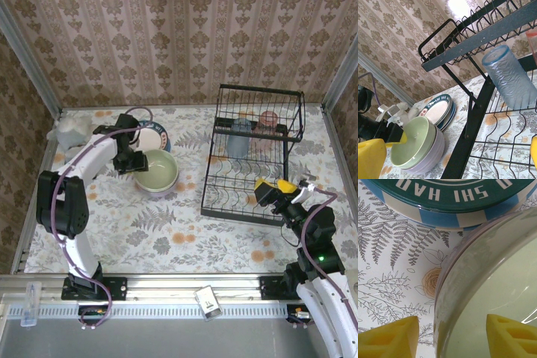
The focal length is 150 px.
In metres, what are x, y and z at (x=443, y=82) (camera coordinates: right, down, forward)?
(-0.023, -0.037, 0.837)

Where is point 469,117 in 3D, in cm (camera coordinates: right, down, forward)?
(5.5, 7.2, 36.9)

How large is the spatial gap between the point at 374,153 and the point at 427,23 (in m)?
0.631

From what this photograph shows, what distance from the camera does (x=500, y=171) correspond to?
291 millimetres

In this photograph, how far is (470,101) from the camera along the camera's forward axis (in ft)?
1.227

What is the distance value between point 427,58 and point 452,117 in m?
0.308

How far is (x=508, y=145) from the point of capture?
32.2 centimetres

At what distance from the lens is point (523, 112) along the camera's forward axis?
356mm

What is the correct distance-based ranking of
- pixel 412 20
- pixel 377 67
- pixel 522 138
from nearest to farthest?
pixel 522 138 < pixel 412 20 < pixel 377 67

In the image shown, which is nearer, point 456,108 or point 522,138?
point 522,138

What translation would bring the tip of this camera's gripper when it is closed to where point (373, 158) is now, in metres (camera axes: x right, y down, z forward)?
(-0.049, 0.004, -0.009)

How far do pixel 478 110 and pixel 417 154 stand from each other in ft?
0.645

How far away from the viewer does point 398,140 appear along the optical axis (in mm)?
435

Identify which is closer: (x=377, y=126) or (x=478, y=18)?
(x=478, y=18)

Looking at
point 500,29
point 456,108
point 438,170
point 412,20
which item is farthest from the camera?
point 412,20

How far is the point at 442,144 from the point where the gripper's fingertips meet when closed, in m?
0.359

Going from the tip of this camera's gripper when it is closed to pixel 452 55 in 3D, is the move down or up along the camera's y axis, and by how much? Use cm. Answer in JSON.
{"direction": "up", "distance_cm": 8.9}

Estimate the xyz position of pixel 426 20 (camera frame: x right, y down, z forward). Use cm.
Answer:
(-8.9, -29.4, 62.1)

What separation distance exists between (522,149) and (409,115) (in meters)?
0.590

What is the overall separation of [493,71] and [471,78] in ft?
1.390

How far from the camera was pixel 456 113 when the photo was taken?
0.562 metres

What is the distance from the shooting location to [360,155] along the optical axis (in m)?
0.074

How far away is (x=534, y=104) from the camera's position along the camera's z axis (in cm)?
35.1

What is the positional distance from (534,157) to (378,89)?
38.51 inches

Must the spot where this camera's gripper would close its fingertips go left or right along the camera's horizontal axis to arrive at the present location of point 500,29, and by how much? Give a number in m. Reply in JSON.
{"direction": "right", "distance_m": 0.057}

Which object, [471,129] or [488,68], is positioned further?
[471,129]

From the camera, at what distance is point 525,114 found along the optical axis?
34.9cm
